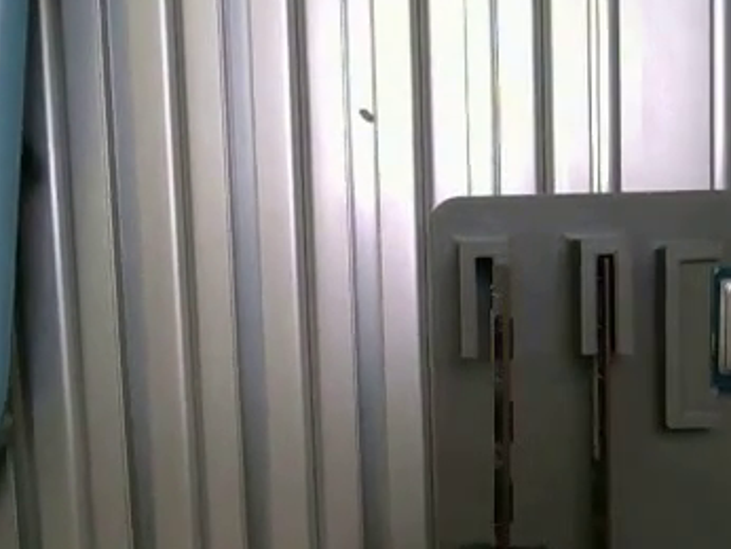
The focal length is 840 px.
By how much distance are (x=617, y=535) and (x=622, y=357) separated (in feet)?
0.196

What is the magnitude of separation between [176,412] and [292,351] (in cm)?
4.5

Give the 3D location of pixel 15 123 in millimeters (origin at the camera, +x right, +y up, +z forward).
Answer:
(-104, 45, 263)

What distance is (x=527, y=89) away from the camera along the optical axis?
10.78 inches

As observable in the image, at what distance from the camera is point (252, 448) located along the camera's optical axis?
0.284m

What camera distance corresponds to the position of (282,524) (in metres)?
0.283

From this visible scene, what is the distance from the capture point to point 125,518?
0.288m

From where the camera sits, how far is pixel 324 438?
0.923 ft

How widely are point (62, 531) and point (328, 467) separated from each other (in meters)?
0.095

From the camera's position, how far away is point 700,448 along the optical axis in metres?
0.262

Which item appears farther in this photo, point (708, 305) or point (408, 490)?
point (408, 490)

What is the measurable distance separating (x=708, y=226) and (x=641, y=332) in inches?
1.58

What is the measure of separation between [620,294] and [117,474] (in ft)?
0.585

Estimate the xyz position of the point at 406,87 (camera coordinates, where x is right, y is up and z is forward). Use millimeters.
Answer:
(14, 61, 278)

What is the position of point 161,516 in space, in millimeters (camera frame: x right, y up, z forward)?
(-70, -83, 287)

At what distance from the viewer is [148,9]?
0.937 feet

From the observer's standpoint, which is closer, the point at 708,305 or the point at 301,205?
the point at 708,305

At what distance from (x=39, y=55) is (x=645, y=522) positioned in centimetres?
25.2

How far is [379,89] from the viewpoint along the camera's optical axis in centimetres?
27.9

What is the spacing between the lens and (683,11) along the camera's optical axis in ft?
0.881

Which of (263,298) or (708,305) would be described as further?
(263,298)
